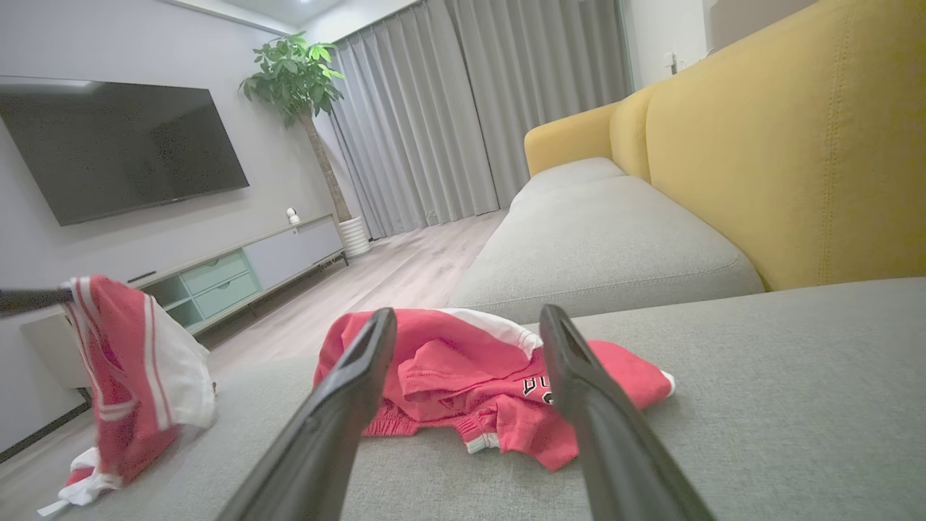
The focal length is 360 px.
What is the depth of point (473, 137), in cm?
371.3
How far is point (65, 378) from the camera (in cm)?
161.5
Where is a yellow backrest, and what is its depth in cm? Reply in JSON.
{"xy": [796, 144], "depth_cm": 45.6}
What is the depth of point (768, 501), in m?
0.187
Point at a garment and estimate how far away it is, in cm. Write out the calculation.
Location: (122, 376)
Edges: (137, 475), (140, 292)
Size in pixels = √((140 − 137)² + (475 − 292)²) = 183 px
True size ≈ 21.1 cm
Depth = focal length × true size ÷ size in pixels = 360 × 21.1 ÷ 183 = 41.5 cm
